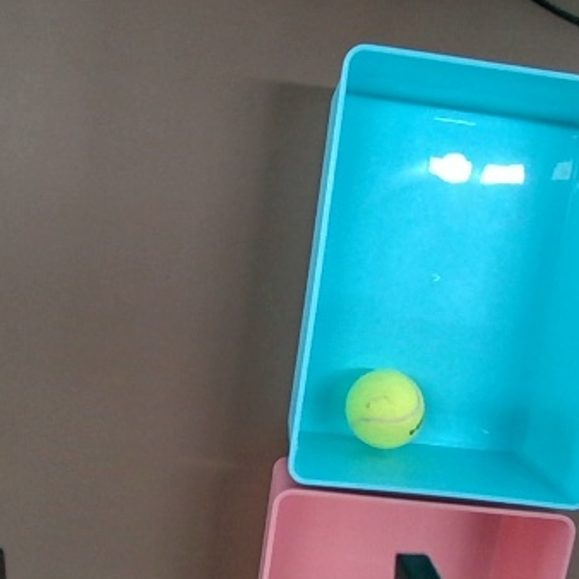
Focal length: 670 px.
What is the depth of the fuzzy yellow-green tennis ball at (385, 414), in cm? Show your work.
Physical span ≈ 6.5 cm
Opposite edges: (385, 370), (385, 447)
Span in the image = 447 - 370 = 77 px
Depth = focal length · physical span / span in the image = 670 · 6.5 / 77 = 56.6 cm
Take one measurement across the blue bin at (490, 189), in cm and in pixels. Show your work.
Physical span ≈ 32.2 cm
Opposite edges: (446, 495), (508, 66)
Span in the image = √((508 - 446)² + (495 - 66)²) = 433 px
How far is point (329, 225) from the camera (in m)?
0.574
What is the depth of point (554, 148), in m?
0.575
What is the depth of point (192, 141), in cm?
56.4
